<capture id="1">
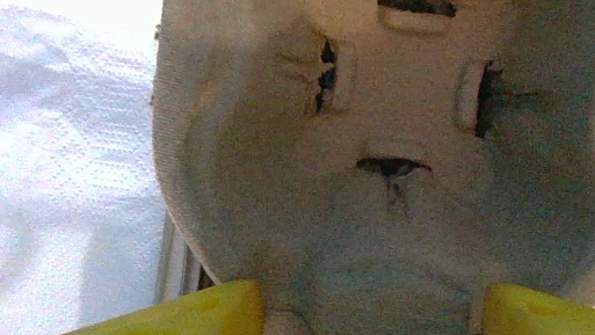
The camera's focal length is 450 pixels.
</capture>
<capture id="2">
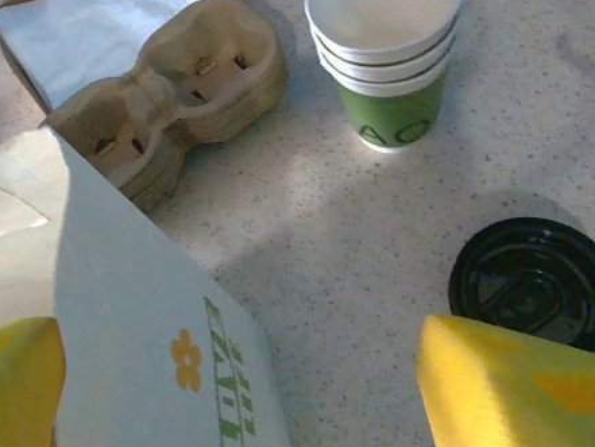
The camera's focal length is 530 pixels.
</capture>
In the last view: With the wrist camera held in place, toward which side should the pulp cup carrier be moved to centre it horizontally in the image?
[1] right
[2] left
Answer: 1
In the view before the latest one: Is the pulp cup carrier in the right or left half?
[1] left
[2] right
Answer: 2
